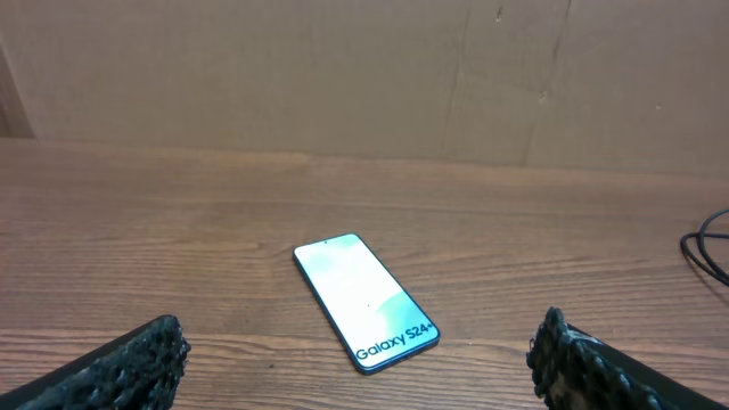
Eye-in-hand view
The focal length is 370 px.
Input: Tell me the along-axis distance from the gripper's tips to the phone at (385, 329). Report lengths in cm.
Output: 15.1 cm.
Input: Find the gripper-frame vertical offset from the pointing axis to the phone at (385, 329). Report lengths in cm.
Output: The gripper should go 14.7 cm down.
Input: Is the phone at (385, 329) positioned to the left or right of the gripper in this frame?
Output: That's right.
